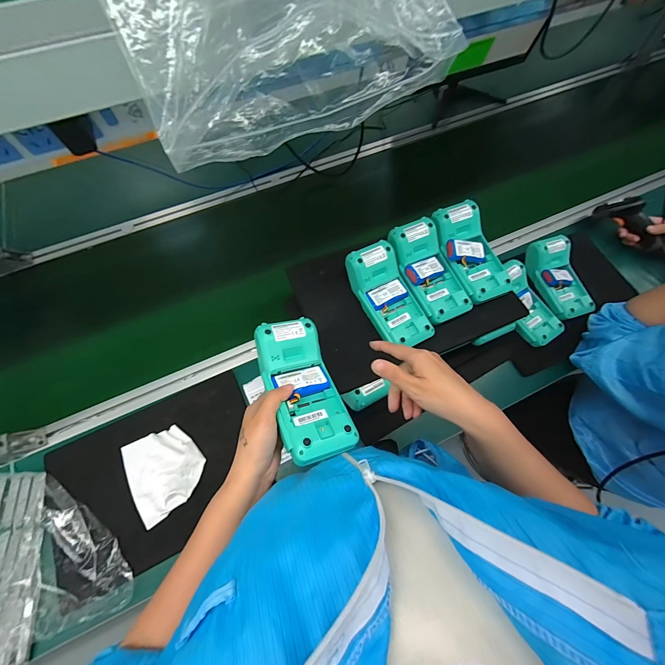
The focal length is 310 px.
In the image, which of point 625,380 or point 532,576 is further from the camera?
point 625,380

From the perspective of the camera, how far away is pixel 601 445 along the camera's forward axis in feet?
2.03

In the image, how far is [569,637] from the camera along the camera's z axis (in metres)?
0.14

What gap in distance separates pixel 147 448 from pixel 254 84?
1.845ft

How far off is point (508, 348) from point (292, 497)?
1.756ft

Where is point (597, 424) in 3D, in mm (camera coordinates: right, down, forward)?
(537, 185, 617)

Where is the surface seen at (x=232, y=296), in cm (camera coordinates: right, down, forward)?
(-30.7, -11.0, 93.8)

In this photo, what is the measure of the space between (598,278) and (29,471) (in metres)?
1.25

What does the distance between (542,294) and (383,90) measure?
1.901 ft

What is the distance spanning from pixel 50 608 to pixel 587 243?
1231 mm

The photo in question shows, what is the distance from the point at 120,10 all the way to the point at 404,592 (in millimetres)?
381

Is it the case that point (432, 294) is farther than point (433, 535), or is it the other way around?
point (432, 294)

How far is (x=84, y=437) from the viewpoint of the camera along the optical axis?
54.4cm

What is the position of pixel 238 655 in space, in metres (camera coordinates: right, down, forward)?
(-0.050, 0.169, 0.160)

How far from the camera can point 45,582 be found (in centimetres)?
46.2

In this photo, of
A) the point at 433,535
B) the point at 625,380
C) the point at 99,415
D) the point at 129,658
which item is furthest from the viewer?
the point at 99,415

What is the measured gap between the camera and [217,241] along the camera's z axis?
0.88m

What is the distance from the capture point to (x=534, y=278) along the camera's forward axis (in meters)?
0.66

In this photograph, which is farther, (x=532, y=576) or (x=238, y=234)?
(x=238, y=234)

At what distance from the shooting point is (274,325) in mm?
384

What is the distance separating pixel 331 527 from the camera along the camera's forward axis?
0.21 meters

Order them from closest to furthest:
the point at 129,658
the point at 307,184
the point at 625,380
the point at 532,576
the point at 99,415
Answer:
the point at 532,576, the point at 129,658, the point at 625,380, the point at 99,415, the point at 307,184

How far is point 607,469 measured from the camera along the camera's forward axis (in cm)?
61.2
